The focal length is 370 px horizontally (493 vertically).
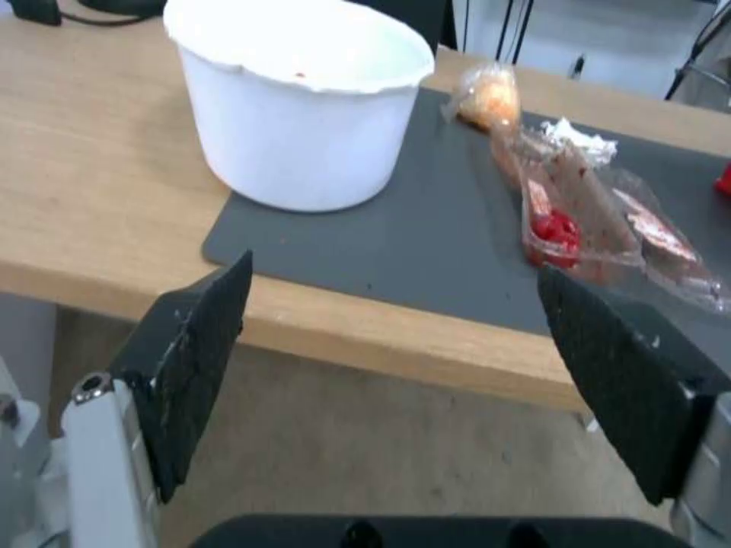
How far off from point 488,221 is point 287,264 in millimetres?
194

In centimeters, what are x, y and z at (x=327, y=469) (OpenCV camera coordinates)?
(-10.9, 40.3, 103.1)

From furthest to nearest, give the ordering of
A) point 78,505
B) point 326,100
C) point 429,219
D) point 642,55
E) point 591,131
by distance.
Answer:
point 642,55 → point 591,131 → point 429,219 → point 326,100 → point 78,505

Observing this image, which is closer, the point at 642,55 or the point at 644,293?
the point at 644,293

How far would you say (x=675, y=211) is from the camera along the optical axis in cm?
42.9

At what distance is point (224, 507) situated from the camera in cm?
93.6

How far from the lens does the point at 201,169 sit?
0.348m

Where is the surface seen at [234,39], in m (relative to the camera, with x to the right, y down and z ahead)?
(-0.136, -0.185, 0.381)

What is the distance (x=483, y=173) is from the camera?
0.416 m

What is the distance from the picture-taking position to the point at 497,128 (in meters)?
0.444

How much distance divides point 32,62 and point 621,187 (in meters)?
0.704

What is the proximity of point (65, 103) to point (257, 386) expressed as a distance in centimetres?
85.7

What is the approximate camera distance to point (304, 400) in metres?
1.141

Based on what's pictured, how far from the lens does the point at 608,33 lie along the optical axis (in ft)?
8.794

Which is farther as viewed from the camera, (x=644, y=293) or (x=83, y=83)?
(x=83, y=83)

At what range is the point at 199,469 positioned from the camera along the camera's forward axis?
38.52 inches

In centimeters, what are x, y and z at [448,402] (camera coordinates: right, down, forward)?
(27.2, 30.9, 121.4)

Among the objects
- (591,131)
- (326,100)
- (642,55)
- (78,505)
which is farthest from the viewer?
(642,55)

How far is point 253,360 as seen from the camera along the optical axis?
1202 millimetres

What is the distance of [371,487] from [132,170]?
0.884 m

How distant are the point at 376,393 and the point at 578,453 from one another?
0.661m

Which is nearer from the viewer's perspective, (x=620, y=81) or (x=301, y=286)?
(x=301, y=286)

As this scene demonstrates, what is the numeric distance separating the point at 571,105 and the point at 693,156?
0.184 metres
